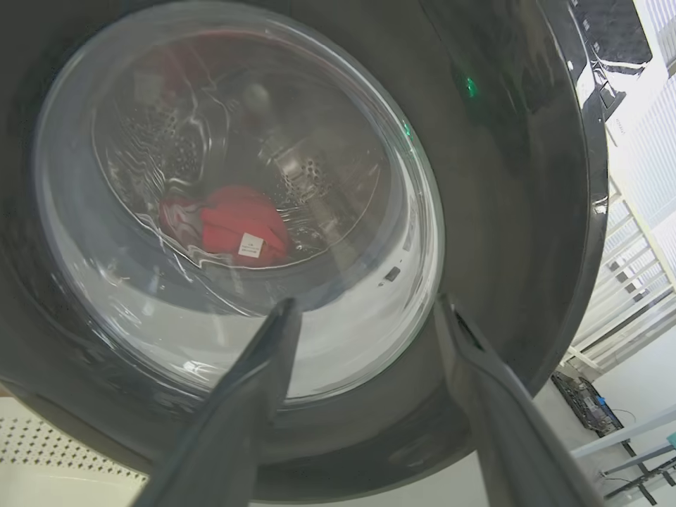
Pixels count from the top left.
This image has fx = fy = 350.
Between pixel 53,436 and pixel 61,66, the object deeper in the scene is pixel 53,436.
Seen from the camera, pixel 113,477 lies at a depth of 46.0 centimetres.
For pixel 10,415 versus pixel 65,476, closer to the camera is pixel 10,415.
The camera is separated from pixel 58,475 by 43.5 centimetres.
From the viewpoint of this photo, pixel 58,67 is 19.6 centimetres away.
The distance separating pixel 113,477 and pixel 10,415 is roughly 15.2 centimetres.
